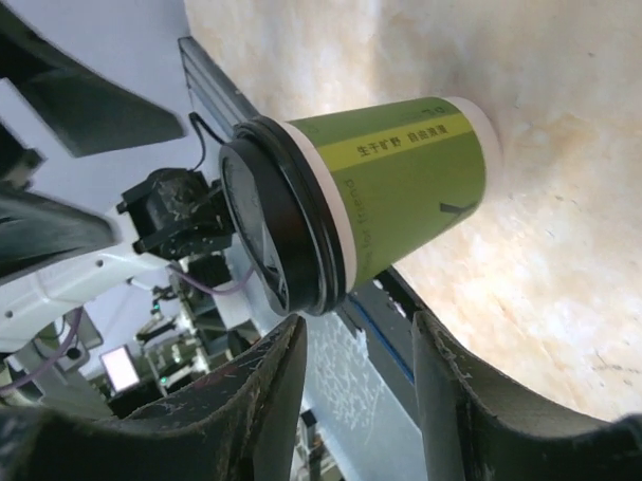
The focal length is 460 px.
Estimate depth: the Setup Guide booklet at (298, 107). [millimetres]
There isn't a Setup Guide booklet in this view.
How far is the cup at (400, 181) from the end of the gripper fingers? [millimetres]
66 millimeters.
